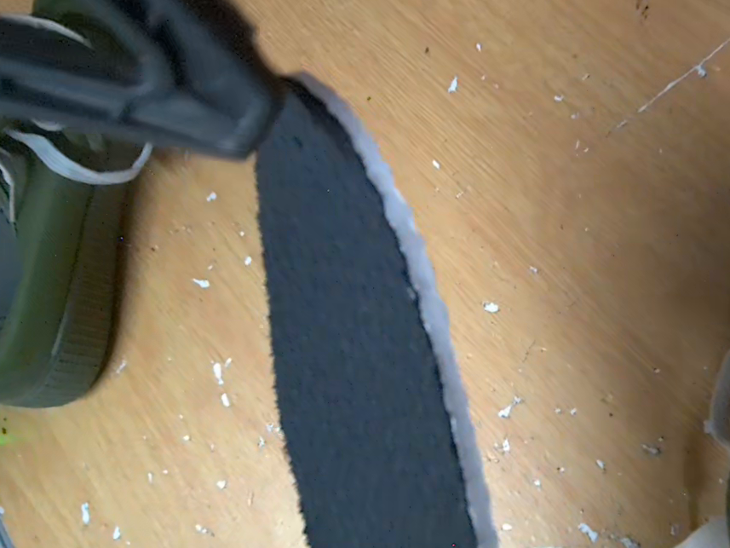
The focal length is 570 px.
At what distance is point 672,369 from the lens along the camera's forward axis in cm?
20.7

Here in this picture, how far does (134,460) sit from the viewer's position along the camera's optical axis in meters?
0.334

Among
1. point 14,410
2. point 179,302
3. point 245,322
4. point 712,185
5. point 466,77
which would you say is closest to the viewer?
point 712,185

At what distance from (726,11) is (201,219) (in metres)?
0.279

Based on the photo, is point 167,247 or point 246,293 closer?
point 246,293

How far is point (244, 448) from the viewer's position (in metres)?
0.300

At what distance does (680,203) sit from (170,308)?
0.887 feet

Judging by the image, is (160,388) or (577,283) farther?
(160,388)

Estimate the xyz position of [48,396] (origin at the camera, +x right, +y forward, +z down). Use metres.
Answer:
(-0.168, 0.344, 0.065)

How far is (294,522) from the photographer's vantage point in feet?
0.904

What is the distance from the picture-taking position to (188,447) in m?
0.318

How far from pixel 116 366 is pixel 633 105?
30.5 centimetres

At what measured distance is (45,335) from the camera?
0.327 meters

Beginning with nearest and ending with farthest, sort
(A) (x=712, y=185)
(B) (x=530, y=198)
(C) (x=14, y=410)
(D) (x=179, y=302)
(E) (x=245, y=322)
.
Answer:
1. (A) (x=712, y=185)
2. (B) (x=530, y=198)
3. (E) (x=245, y=322)
4. (D) (x=179, y=302)
5. (C) (x=14, y=410)

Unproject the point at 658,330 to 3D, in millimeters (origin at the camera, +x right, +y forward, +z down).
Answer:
(118, 213, 21)

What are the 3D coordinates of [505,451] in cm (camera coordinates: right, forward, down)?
(6.0, 23.2, 7.1)

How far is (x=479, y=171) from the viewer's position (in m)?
0.269

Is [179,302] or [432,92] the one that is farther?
[179,302]

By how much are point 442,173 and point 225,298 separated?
0.135m

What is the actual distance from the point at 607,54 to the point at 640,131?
3.9cm

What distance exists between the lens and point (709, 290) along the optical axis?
0.681ft

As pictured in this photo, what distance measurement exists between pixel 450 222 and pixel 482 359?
2.49 inches

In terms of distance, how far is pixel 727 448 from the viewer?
7.46 inches
